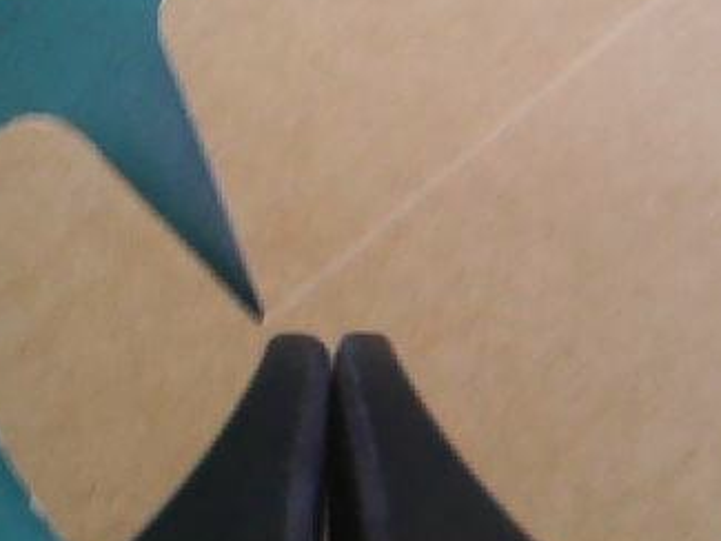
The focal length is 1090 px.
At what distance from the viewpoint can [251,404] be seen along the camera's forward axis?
0.336ft

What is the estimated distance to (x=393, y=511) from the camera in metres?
0.087

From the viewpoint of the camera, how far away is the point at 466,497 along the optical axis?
8.9 centimetres

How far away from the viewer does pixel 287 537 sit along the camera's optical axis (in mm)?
83

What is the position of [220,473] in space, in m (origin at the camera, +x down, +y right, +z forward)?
(0.016, -0.011, 0.091)

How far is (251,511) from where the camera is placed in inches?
3.38

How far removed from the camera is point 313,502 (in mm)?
91

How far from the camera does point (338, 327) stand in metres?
0.272

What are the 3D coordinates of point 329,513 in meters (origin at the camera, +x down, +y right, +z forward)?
(0.022, -0.003, 0.106)

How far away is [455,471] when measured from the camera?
0.094m

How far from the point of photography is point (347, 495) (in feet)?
0.316
